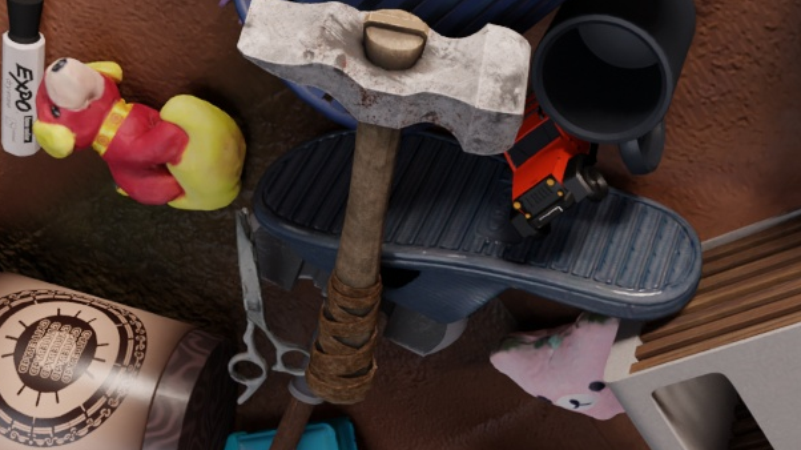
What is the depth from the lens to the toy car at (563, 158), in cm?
65.9
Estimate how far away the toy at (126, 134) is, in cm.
77.4
